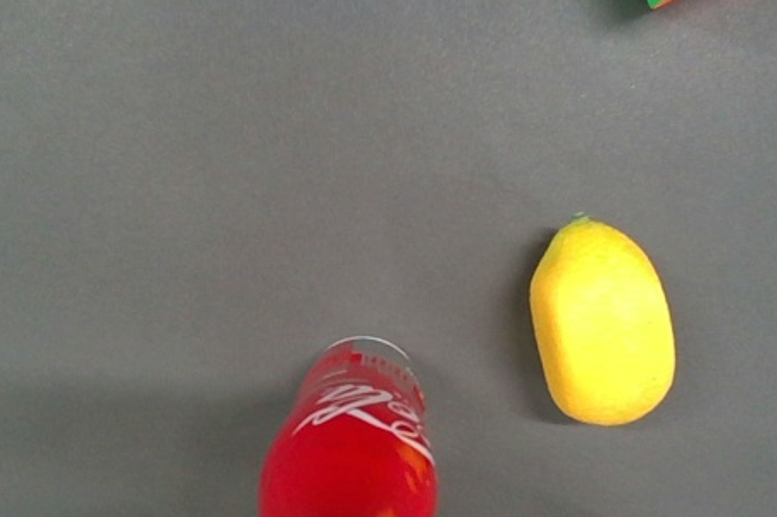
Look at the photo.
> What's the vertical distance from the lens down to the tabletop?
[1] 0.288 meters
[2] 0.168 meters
[1] 0.288 meters
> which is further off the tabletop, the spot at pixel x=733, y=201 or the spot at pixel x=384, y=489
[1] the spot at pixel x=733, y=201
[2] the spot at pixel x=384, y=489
[2] the spot at pixel x=384, y=489
